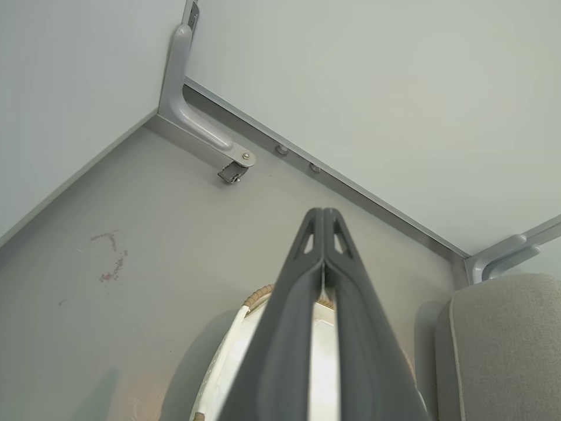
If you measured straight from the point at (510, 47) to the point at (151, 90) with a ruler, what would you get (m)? 0.618 m
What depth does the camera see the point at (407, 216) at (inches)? 29.9 in
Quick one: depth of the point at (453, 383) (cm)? 50.0 cm
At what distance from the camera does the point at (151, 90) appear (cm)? 49.5 cm
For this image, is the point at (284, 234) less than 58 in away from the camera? Yep
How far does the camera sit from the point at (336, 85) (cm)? 56.2 cm
